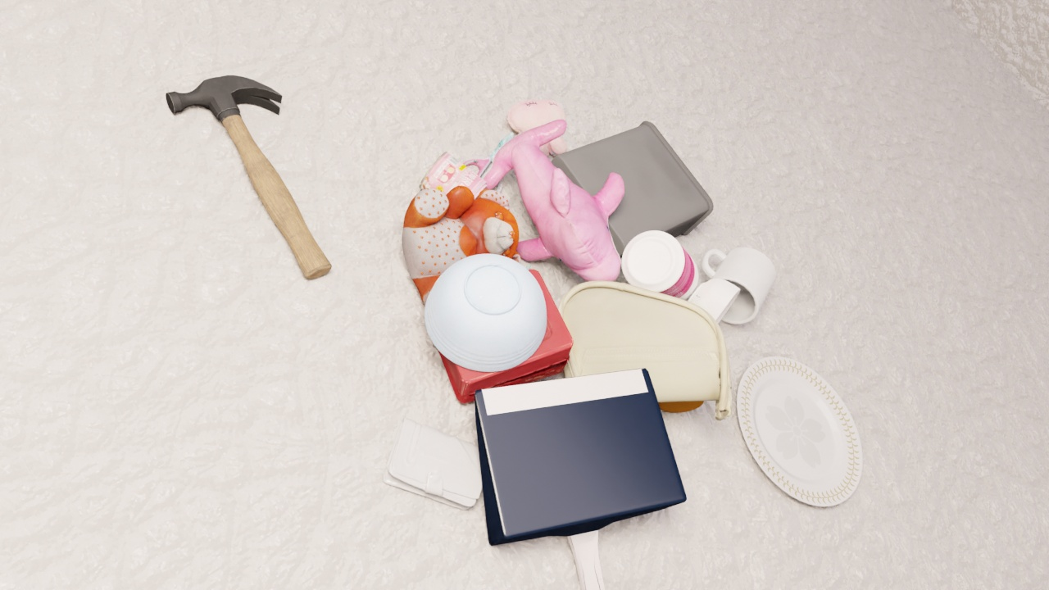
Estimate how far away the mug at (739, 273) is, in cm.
121.6
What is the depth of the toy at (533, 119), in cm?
123.0
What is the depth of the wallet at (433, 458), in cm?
88.3
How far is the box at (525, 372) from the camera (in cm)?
96.3
